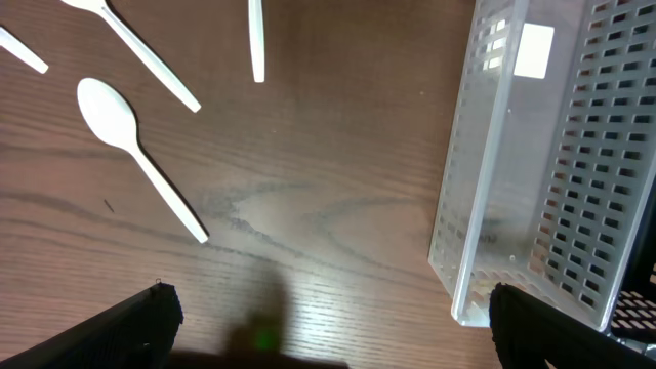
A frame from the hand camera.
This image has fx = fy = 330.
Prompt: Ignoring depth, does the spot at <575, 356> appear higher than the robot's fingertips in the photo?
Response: no

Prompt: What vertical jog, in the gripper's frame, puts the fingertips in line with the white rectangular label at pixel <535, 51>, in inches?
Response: 1.9 inches up

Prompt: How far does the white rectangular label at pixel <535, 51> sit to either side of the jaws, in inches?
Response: 7.4 inches to the right

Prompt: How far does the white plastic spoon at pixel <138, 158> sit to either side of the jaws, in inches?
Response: 6.6 inches to the left

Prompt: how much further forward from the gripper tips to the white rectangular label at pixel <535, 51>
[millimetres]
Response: 255 millimetres

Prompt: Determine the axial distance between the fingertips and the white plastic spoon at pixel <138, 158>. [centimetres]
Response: 19.8 centimetres

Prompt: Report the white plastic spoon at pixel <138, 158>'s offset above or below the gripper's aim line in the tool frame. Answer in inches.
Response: 1.3 inches down

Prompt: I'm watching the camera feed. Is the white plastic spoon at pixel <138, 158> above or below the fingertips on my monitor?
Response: above

